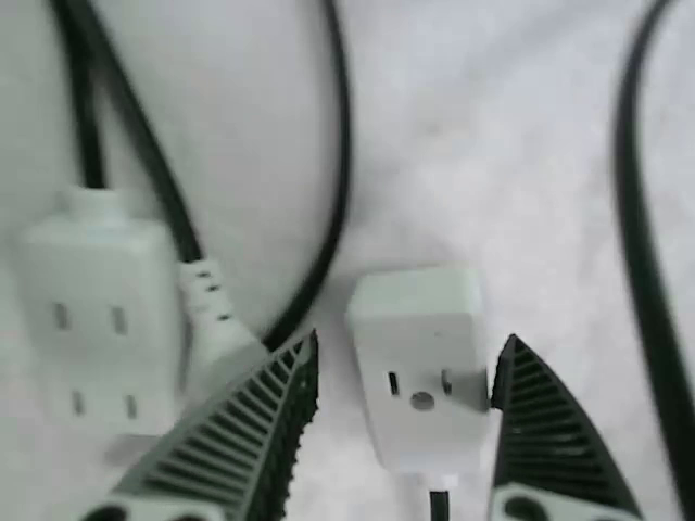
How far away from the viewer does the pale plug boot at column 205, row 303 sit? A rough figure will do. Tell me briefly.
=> Roughly 12 centimeters from the viewpoint.
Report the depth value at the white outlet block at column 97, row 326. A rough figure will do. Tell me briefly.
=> The camera is 11 centimeters from the white outlet block at column 97, row 326.
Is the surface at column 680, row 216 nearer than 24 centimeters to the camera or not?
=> Yes
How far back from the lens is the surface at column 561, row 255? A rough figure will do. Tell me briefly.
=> Its depth is about 13 centimeters.
